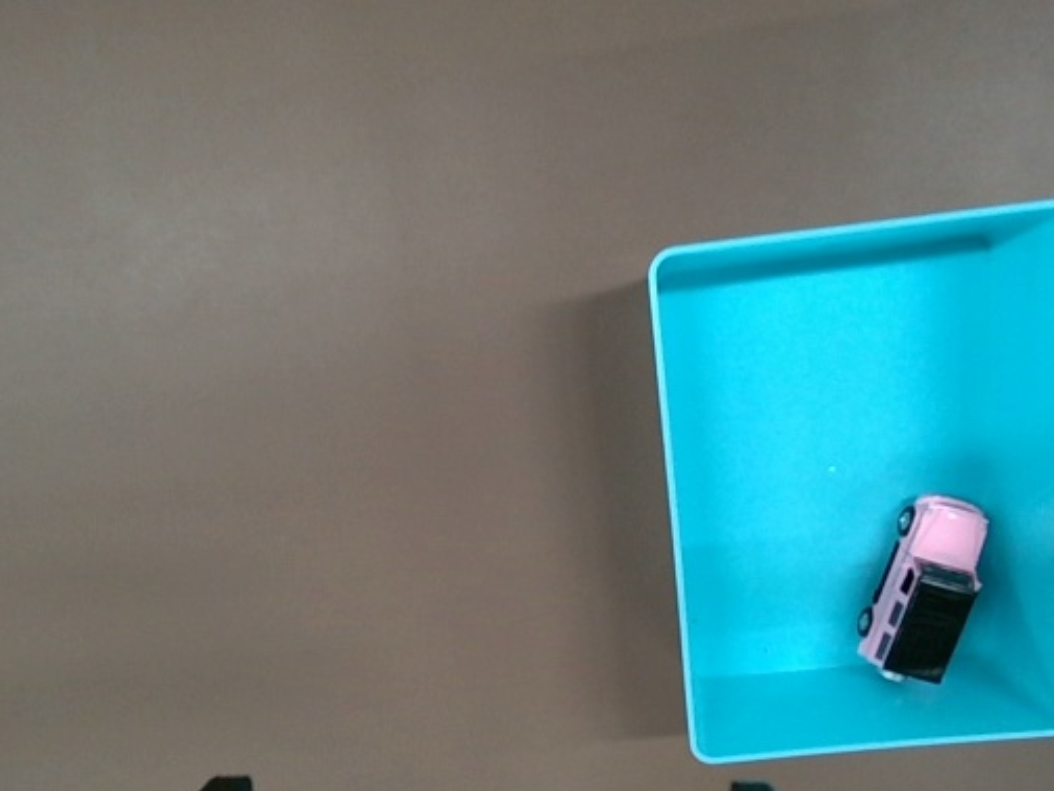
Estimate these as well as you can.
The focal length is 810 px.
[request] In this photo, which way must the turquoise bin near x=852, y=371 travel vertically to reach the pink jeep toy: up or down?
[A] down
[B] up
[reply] A
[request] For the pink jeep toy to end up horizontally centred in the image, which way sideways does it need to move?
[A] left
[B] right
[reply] A
